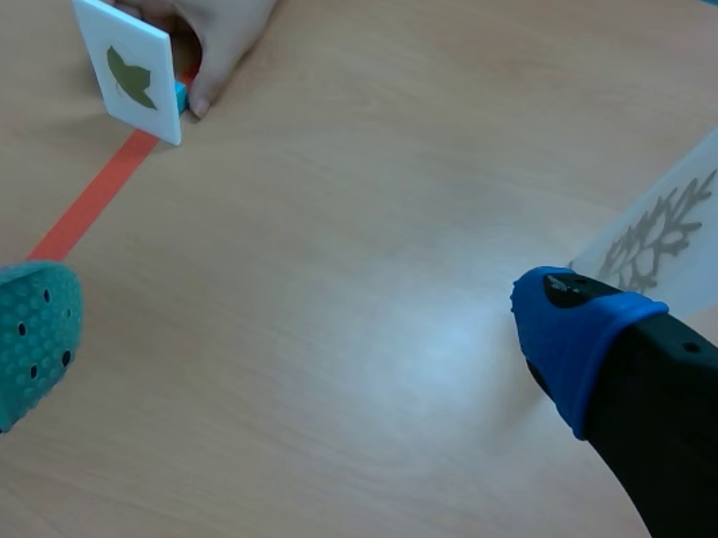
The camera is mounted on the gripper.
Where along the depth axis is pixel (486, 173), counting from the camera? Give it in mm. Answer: 394 mm
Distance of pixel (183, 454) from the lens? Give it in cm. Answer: 28.0 cm
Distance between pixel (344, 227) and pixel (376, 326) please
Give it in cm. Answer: 7.3 cm
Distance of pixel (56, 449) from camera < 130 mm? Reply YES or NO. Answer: NO
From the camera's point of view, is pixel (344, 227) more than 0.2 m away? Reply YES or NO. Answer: YES
